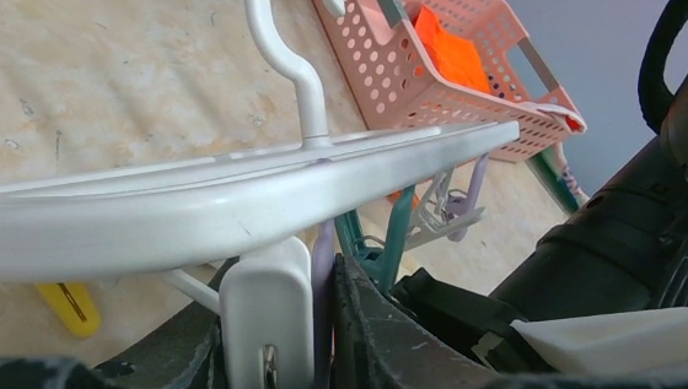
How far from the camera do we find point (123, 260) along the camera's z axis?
7.3 cm

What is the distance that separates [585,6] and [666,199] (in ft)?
2.15

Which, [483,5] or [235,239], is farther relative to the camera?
[483,5]

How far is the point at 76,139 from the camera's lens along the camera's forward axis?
26.8 cm

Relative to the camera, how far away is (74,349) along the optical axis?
214 mm

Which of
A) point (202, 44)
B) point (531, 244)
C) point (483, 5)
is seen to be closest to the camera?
point (202, 44)

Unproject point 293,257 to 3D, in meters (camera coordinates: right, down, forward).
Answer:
(-0.009, 0.010, 0.088)

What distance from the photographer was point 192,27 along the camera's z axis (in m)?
0.38

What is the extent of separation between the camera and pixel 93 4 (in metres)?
0.33

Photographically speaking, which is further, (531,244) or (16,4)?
(531,244)

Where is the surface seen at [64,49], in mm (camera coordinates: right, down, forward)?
(-163, -85, 294)

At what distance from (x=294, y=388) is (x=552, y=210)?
614mm

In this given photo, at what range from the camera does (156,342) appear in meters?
0.08

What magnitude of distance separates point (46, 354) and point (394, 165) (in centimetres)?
17.0

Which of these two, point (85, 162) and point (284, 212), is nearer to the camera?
point (284, 212)

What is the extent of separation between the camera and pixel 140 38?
0.34 metres

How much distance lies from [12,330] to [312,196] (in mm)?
175

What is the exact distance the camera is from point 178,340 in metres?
0.09

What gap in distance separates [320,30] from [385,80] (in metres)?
0.10

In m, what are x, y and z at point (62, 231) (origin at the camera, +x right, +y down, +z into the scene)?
(-0.040, 0.005, 0.071)

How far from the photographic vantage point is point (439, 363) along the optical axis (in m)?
0.08

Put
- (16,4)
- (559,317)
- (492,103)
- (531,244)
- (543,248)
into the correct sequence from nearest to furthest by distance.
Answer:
(559,317), (543,248), (16,4), (492,103), (531,244)

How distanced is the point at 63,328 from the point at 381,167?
0.17 meters
